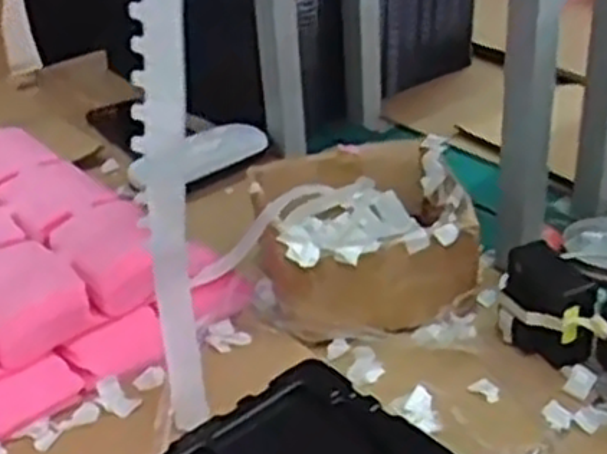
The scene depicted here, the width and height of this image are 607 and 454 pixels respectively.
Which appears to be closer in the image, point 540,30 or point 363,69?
point 540,30

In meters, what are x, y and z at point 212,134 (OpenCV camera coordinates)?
(-0.098, -0.101, 1.054)

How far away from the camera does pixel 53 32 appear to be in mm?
1872

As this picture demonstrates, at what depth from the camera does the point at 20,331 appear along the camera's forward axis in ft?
2.328

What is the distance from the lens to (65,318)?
726mm

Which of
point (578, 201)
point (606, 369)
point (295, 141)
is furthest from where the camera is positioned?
point (295, 141)

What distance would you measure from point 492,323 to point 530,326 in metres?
0.052

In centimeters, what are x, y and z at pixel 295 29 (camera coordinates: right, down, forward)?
(-0.8, -21.5, 104.8)

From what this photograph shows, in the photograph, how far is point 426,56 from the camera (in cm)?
126.5

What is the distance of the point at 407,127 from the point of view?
115.3 cm

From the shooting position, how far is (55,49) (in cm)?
189.5

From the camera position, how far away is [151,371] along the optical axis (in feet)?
2.431

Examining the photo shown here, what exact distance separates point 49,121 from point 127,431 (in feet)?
1.879

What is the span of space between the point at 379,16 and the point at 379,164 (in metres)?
0.323

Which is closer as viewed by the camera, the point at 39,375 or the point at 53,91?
the point at 39,375

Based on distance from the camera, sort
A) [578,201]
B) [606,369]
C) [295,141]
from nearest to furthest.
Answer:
1. [606,369]
2. [578,201]
3. [295,141]

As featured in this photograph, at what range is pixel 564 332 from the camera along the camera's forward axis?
2.354 ft

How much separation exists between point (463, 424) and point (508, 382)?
2.87 inches

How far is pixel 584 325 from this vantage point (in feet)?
2.319

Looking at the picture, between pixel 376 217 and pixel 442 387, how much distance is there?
19.8 centimetres

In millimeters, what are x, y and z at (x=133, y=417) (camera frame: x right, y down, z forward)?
(-123, 139, 710)

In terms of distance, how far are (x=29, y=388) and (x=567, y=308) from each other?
397 millimetres

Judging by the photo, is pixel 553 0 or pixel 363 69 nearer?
pixel 553 0
